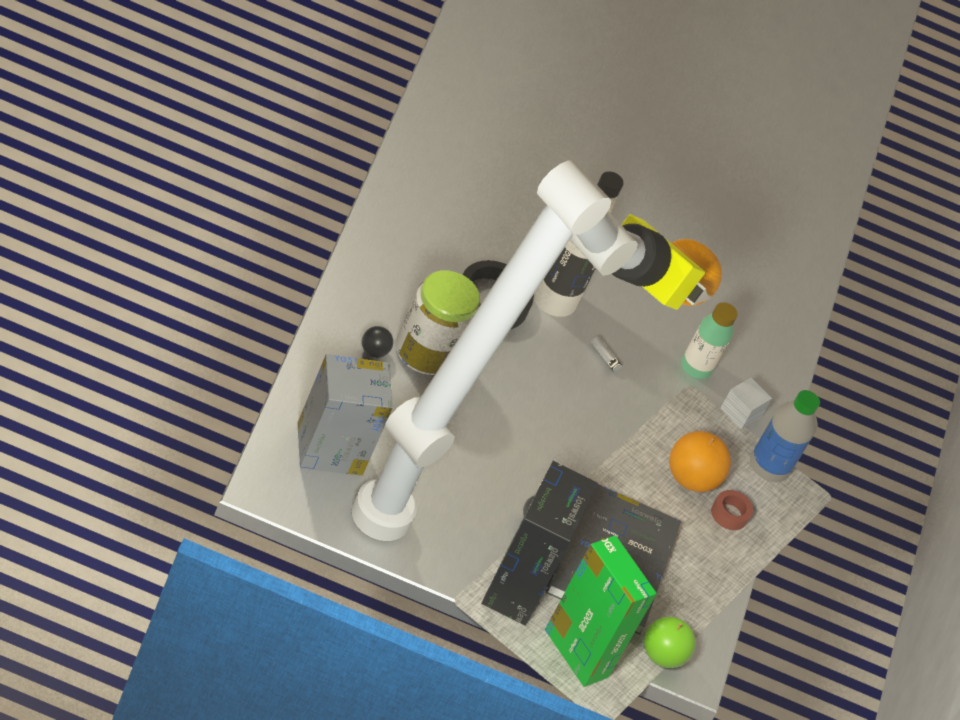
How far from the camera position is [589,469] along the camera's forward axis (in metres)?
4.180

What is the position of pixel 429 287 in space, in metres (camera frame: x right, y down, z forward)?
(-0.062, -0.089, 4.130)

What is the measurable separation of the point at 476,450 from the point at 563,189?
22.44 inches

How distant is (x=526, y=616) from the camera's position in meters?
3.978

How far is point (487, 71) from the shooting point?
15.049 feet

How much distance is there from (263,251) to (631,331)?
931 millimetres

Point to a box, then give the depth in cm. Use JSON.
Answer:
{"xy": [600, 611], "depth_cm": 388.8}

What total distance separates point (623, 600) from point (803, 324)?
2.431 feet

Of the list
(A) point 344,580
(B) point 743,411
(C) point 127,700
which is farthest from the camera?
(A) point 344,580

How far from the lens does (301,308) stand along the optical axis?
5061 millimetres

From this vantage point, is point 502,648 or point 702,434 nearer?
point 702,434

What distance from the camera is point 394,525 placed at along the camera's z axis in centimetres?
398.7

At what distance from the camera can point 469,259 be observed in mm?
4350

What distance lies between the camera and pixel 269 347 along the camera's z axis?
16.380ft

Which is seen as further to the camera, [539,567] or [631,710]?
[631,710]

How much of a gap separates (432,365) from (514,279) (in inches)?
18.03

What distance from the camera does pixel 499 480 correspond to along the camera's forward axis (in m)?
4.125

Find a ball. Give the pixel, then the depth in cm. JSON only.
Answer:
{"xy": [377, 341], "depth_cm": 416.3}

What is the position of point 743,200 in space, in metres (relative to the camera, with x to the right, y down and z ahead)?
(0.358, -0.217, 4.575)
